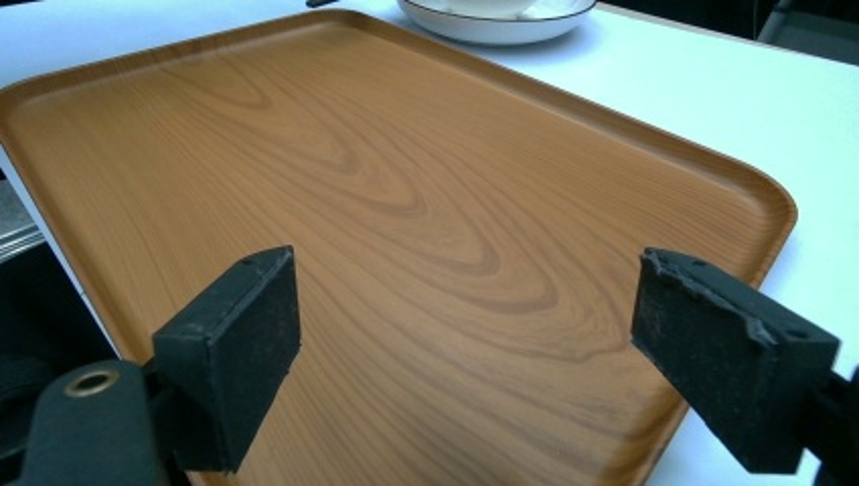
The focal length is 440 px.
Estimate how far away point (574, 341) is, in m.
0.159
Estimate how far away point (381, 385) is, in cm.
14.5
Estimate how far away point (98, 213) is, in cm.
20.1
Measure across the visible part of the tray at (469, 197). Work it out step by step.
Actual size ≈ 30.1 cm
Opposite edges: (61, 247), (781, 247)
Apparent size = 781 - 61 = 720 px
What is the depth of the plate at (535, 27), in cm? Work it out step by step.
Actual size ≈ 13.1 cm
Opposite edges: (414, 22), (580, 22)
Apparent size = 580 - 414 = 166 px
Depth = focal length * actual size / apparent size = 440 * 13.1 / 166 = 34.7 cm
